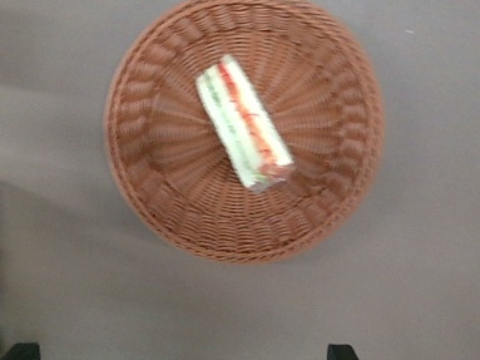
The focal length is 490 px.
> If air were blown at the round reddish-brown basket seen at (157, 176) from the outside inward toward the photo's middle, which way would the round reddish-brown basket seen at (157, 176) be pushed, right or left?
right
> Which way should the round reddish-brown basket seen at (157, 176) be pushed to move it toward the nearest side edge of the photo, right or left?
left
